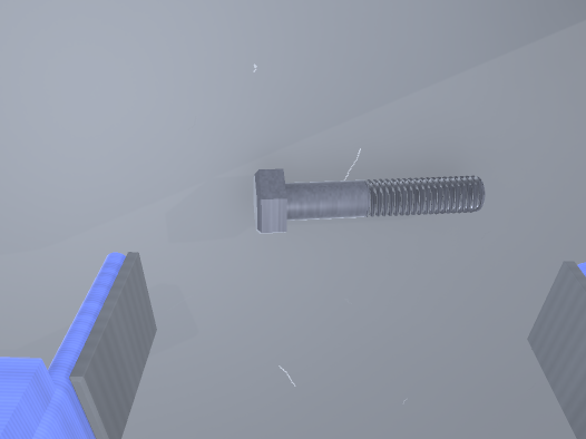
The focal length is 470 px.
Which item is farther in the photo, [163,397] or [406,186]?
[163,397]

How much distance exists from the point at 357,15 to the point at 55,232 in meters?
0.094

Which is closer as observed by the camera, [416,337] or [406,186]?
[406,186]

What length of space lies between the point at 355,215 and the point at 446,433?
118mm

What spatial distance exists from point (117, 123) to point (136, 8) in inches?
1.03

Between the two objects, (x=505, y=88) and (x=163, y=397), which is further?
(x=163, y=397)

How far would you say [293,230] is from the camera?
133 mm

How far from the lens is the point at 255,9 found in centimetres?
10.6

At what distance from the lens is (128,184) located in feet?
0.395

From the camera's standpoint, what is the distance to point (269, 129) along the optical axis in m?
0.119

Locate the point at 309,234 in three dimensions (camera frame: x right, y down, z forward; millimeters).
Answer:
(5, 4, 135)

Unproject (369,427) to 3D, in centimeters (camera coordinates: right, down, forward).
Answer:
(2.9, 8.0, 17.8)

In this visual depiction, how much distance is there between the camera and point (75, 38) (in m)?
0.103

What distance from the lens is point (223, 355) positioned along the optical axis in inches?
5.96

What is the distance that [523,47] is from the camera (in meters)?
0.119

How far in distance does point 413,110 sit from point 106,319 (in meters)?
0.090

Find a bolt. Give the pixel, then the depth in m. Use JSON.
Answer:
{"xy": [359, 198], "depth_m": 0.118}

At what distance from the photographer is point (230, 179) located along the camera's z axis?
0.124m
